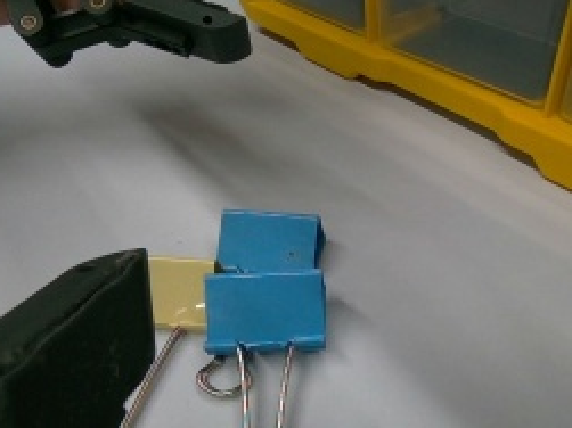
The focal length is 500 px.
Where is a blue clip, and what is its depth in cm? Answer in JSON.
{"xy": [272, 242], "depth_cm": 20.0}
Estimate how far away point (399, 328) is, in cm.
18.3
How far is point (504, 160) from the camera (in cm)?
24.6
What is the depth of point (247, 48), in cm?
16.8
